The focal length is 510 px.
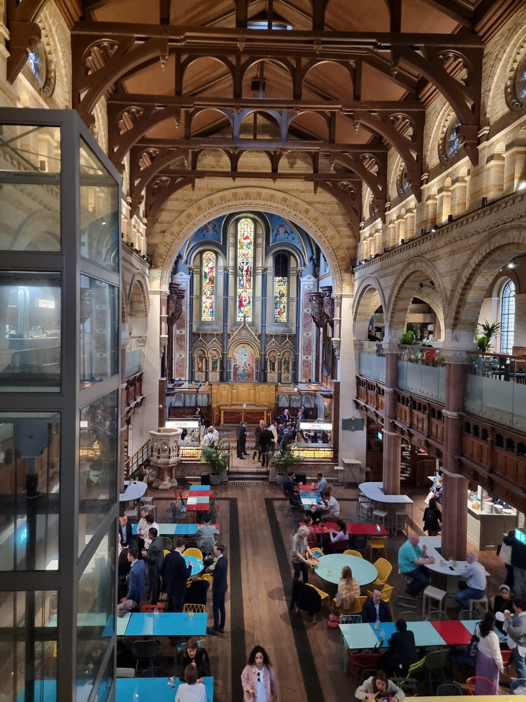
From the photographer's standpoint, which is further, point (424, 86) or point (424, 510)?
point (424, 510)

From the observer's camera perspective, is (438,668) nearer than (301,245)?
Yes

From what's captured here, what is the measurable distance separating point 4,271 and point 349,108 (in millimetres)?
8995

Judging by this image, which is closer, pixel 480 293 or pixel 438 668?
pixel 438 668

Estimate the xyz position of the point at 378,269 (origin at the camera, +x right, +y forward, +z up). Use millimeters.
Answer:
(3283, 14461, 2303)

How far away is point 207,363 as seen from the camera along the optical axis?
87.2 ft

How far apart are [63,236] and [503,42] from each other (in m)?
8.32

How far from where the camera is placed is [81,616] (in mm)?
3061

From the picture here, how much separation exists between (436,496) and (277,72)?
11.5 m

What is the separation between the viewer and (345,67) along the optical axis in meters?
9.80

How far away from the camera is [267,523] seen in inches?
498

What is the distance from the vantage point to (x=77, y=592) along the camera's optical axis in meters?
2.96

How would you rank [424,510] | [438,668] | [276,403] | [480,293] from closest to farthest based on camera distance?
[438,668], [480,293], [424,510], [276,403]

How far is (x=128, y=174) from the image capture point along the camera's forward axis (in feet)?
44.5

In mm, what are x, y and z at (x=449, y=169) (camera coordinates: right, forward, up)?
(3661, 10016, 3570)

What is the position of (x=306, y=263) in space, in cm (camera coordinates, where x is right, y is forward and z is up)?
(226, 2648, 454)

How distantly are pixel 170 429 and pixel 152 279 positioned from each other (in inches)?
196

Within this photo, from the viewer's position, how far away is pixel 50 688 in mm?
2891

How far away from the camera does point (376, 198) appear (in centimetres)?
1405

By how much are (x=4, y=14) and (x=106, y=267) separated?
4708mm

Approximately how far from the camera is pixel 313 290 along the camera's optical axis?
26375 millimetres

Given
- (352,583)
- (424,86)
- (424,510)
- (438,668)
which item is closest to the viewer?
(438,668)

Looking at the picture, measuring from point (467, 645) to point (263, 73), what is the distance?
43.2ft
